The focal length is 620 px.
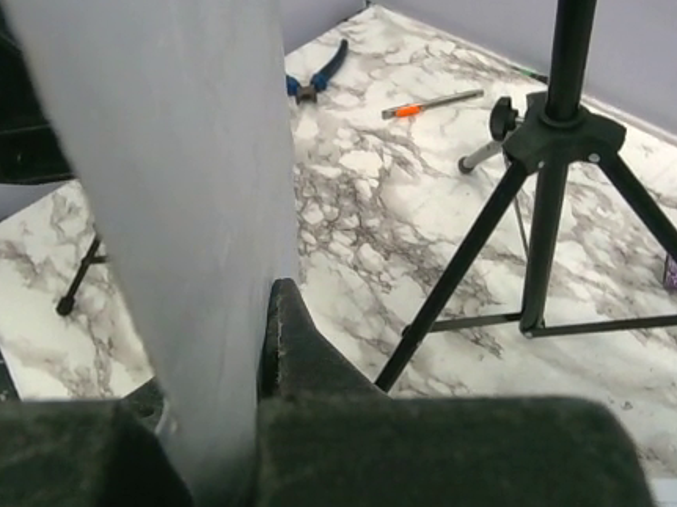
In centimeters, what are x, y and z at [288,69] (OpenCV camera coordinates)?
(-7.4, -26.9, 88.4)

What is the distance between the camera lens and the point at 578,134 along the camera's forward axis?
0.361 metres

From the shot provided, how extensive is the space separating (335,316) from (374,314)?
3.9 centimetres

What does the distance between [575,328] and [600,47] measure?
0.353 m

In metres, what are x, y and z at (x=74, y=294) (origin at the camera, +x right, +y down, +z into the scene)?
(-0.293, 0.046, 0.670)

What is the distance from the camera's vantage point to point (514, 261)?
2.037 ft

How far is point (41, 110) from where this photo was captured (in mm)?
238

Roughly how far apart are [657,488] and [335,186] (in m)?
0.425

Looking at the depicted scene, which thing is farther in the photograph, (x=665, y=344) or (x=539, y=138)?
(x=665, y=344)

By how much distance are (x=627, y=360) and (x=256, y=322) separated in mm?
511

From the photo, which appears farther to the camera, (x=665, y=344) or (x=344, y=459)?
(x=665, y=344)

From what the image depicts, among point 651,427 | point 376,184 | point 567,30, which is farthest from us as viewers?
point 376,184

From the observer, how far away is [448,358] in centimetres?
56.7

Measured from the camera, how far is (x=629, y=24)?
2.185 feet

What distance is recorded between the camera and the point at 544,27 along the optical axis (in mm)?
758

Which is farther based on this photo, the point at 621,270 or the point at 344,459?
the point at 621,270

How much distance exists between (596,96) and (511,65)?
0.393 ft

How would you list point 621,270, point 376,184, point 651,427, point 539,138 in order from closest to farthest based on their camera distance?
point 539,138 → point 651,427 → point 621,270 → point 376,184

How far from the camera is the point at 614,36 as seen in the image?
0.688 meters

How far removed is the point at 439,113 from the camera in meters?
0.776

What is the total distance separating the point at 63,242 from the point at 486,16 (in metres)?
0.624

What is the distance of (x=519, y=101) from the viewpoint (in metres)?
0.769

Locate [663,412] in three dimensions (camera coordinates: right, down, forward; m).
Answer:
(0.257, 0.125, 0.511)
